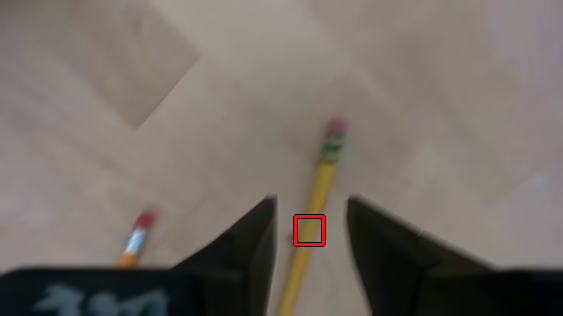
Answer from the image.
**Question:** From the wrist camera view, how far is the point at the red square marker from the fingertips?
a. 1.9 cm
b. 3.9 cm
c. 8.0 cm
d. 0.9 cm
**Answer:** b

